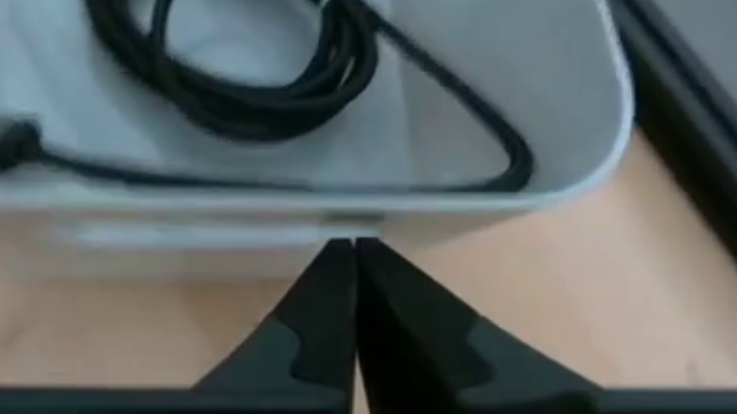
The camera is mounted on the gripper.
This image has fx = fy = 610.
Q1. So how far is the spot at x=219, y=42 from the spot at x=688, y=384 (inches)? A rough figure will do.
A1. 7 inches

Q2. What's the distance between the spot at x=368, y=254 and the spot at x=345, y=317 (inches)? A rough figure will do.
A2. 1 inch

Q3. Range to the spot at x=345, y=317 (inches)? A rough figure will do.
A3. 3 inches

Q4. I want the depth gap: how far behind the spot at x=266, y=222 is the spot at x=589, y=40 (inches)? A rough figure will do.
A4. 1 inch

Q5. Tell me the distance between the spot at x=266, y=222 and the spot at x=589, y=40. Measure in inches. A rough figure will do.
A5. 3 inches

